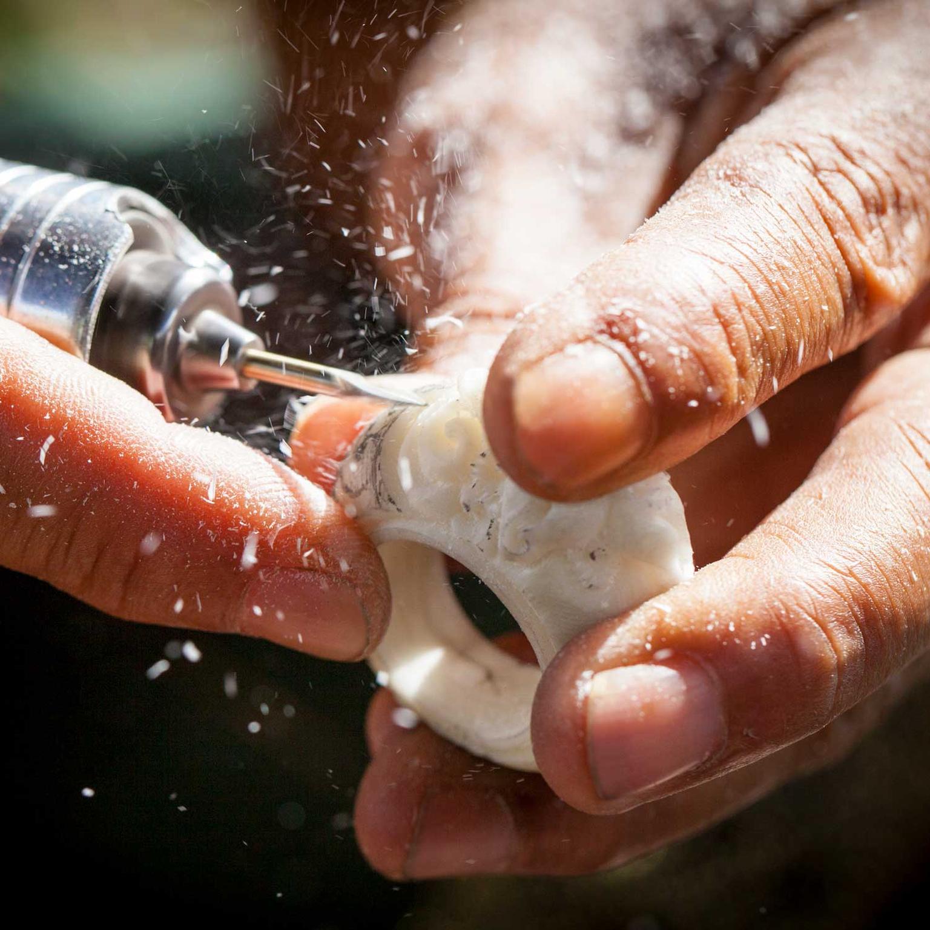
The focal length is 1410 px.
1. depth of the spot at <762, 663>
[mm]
The spot at <762, 663> sits about 124 mm away.
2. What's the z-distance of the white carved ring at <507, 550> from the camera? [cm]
13.0 cm.
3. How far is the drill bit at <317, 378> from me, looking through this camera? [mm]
Estimated at 137 mm.
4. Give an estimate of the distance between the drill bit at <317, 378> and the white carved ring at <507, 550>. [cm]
It comes to 2.5 cm.
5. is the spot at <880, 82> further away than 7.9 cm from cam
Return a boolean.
true
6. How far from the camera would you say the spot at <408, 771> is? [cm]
Around 17.8 cm.
